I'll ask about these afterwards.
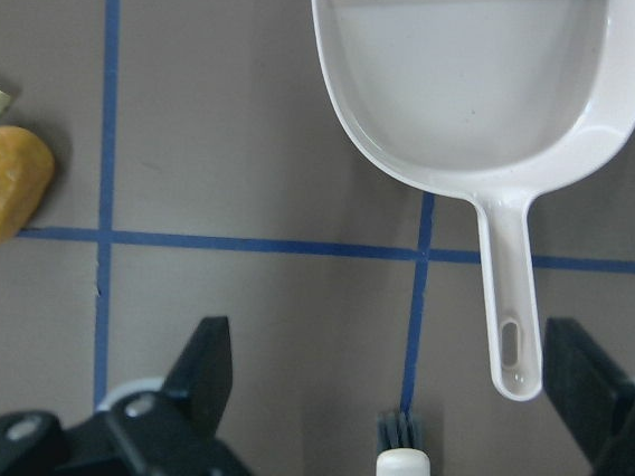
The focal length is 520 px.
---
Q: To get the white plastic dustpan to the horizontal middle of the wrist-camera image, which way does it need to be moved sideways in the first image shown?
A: left
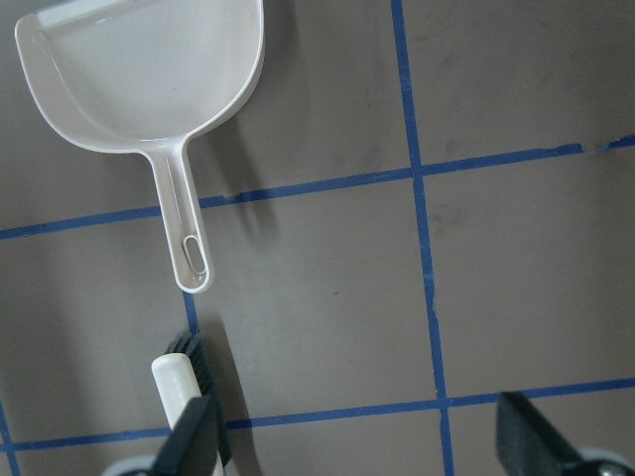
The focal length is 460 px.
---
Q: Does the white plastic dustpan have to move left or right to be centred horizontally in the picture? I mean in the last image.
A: right
